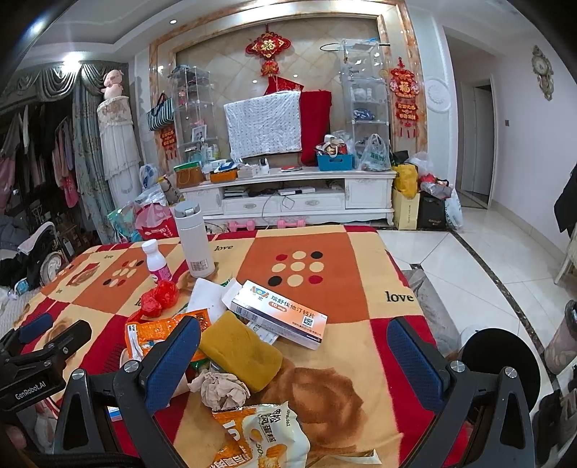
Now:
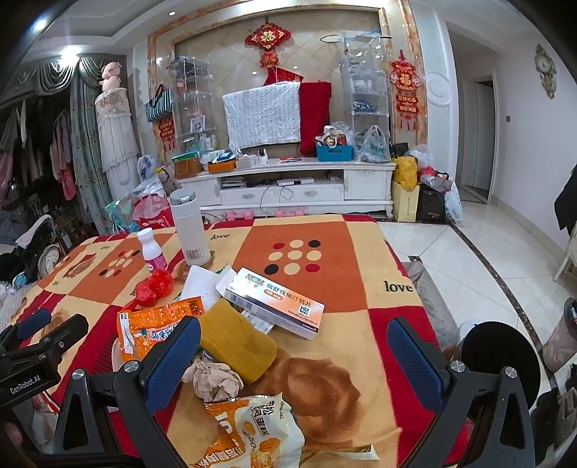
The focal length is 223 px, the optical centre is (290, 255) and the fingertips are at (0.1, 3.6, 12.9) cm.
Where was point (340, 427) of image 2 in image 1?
[343, 433]
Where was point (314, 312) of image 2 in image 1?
[317, 323]
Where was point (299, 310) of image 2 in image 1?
[303, 321]
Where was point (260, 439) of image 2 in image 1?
[267, 446]
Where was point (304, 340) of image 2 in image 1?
[308, 350]
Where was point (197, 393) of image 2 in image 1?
[205, 402]
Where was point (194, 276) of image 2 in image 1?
[200, 288]
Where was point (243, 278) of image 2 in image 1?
[248, 291]
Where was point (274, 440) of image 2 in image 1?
[281, 446]
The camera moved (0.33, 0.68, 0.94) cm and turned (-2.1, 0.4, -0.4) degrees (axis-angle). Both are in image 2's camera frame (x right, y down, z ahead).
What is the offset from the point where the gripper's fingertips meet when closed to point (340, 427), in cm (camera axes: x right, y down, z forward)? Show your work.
Match in image 1: (343, 433)
Lens distortion: too large to triangulate
Estimated depth ≈ 18.0 cm
Right of the camera ≈ 5.3 cm
Down from the camera ≈ 18.2 cm
Offset = (right, down, depth) − fingertips = (5.3, 18.2, 18.0) − (0.1, 3.6, 12.9) = (5.2, 14.6, 5.1) cm
Would closing now pinch that exact spot? no
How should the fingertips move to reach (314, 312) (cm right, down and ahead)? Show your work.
Match in image 1: (317, 323)
Lens distortion: small
Corrected for the turn = (317, 323) rotated by (2.1, -0.4, 0.4) degrees = (315, 314)
Shift in y = 314 − 312 = 2 px, too small to triangulate
Estimated depth ≈ 30.9 cm
Right of the camera = (x − centre x) × depth ÷ focal length = (314 − 290) × 30.9 ÷ 223 = 3.3 cm
Down from the camera = (y − centre y) × depth ÷ focal length = (312 − 255) × 30.9 ÷ 223 = 7.9 cm
Offset = (right, down, depth) − fingertips = (3.3, 7.9, 30.9) − (0.1, 3.6, 12.9) = (3.2, 4.3, 18.0) cm
Would closing now pinch that exact spot? no
